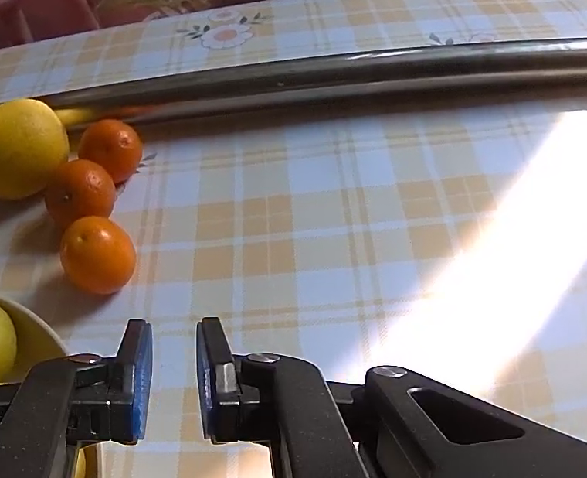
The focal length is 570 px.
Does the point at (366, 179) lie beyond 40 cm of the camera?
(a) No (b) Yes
a
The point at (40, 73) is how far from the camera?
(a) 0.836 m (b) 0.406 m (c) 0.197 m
b
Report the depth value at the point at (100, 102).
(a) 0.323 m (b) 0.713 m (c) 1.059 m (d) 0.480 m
a
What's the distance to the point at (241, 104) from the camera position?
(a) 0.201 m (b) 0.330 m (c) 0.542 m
b
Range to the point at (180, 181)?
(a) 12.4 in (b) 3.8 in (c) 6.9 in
a
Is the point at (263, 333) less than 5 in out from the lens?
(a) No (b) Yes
a
